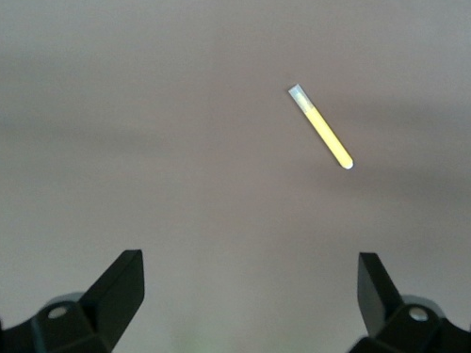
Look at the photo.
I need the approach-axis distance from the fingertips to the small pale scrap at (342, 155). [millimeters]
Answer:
That'd be 328 mm.
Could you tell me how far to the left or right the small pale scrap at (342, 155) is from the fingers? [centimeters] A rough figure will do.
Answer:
Should be 10 cm right.
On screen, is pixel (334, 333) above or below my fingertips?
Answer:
In the image, pixel (334, 333) is below the fingertips.
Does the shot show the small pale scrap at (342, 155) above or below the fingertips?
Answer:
In the shot, the small pale scrap at (342, 155) is above the fingertips.
